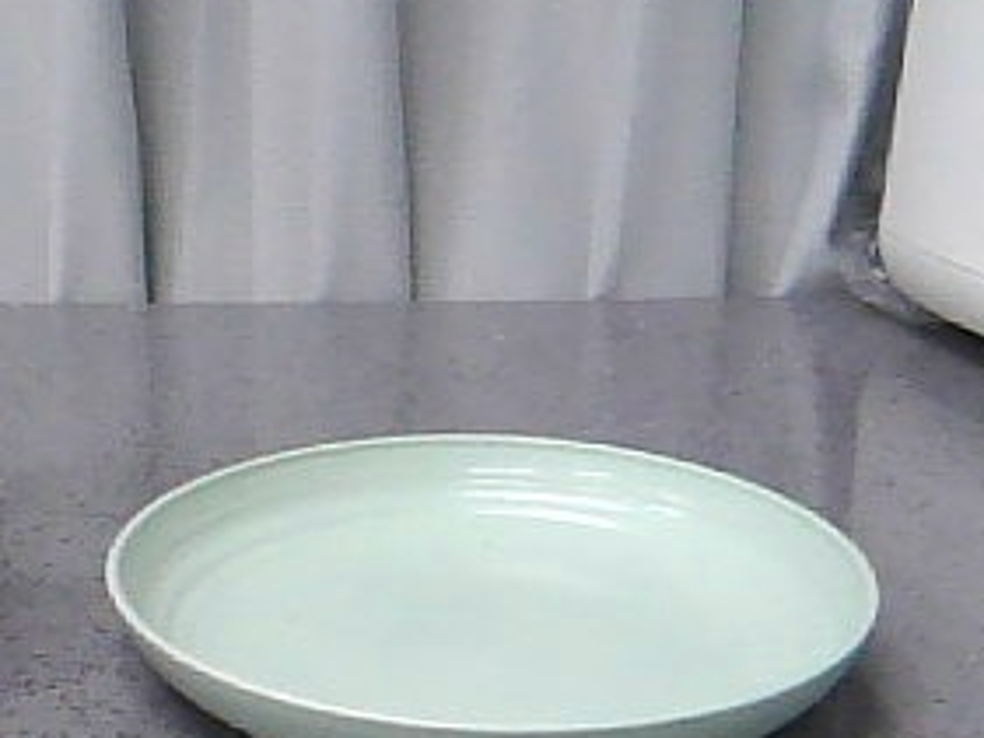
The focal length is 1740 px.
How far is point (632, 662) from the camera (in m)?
0.449
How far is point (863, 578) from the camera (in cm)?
44.5
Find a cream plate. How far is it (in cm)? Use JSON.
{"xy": [418, 606], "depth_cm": 48.2}
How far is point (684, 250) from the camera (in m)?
0.855
